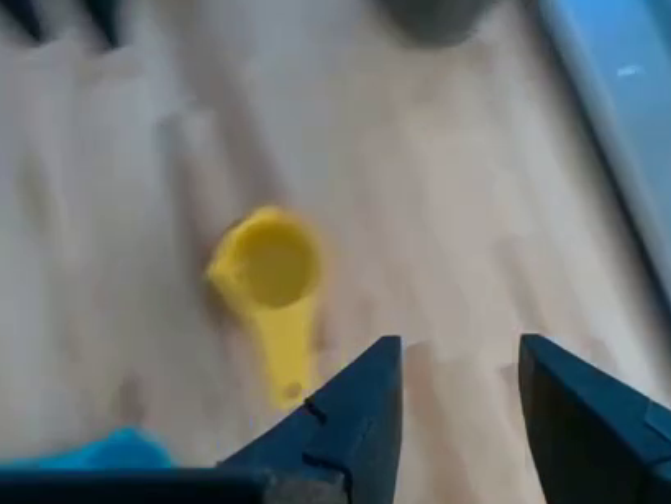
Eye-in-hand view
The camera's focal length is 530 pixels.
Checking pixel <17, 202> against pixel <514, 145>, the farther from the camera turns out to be pixel <514, 145>.
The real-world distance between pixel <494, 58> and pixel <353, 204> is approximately 0.236 meters.
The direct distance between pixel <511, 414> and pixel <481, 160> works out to 0.245 meters.
